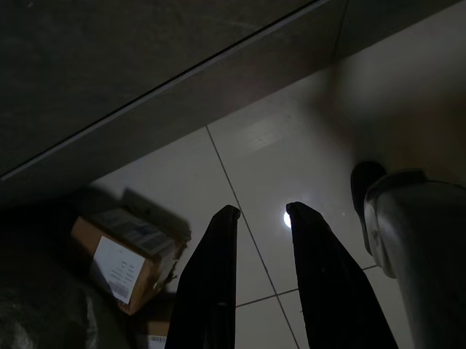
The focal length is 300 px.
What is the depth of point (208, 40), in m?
0.28
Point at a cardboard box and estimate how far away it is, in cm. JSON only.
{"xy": [135, 256], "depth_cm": 56.7}
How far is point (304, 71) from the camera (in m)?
0.52
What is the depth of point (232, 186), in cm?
69.6
